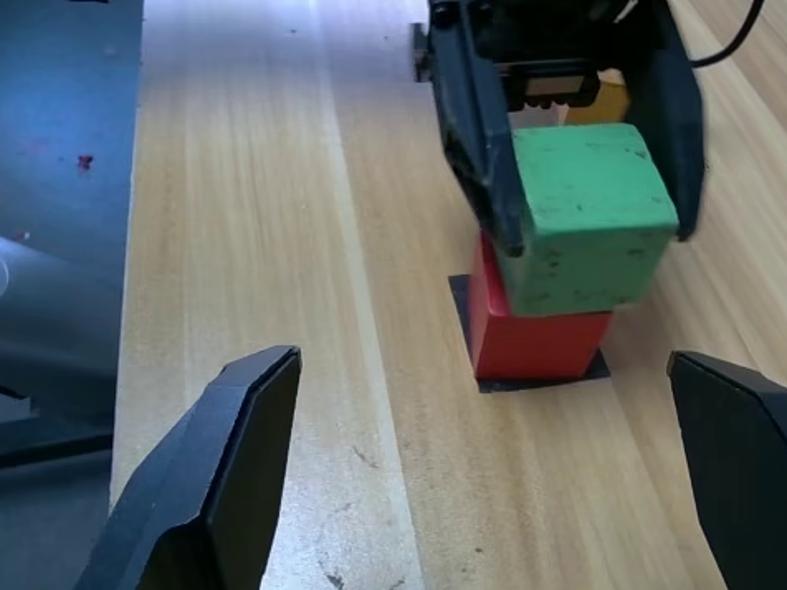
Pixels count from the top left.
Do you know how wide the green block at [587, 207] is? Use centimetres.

3.9 centimetres

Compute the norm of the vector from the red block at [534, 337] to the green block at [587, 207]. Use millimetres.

50 millimetres

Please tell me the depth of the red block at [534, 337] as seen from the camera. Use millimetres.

205 millimetres

